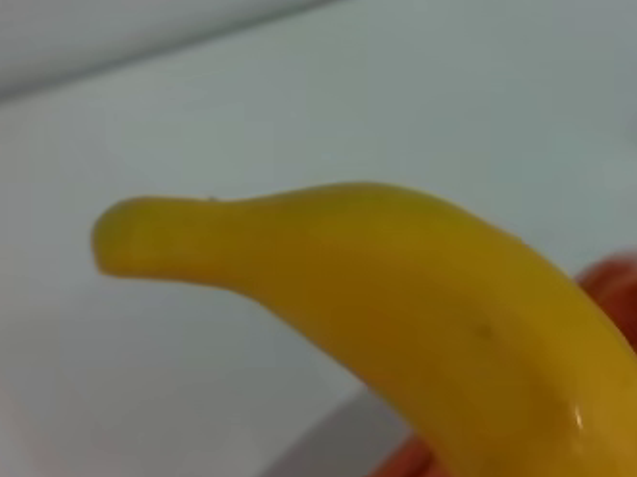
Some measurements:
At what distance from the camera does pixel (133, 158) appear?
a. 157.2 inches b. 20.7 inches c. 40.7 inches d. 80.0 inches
b
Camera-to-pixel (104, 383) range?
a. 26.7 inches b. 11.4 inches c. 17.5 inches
c
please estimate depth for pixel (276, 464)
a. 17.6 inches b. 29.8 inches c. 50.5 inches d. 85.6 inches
a
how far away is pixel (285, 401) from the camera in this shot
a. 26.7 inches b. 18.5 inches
b
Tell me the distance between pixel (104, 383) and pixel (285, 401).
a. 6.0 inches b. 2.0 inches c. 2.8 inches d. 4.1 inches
c
